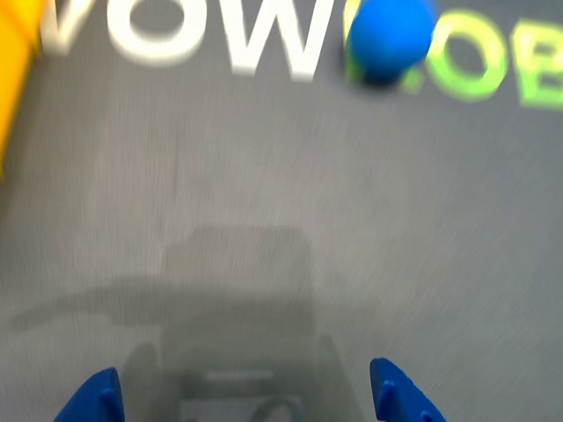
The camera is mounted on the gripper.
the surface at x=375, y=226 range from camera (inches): 6.4
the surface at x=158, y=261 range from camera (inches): 5.8
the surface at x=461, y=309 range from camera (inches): 6.2
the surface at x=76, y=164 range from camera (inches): 6.0
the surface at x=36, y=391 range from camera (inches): 5.1
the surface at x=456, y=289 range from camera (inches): 6.3
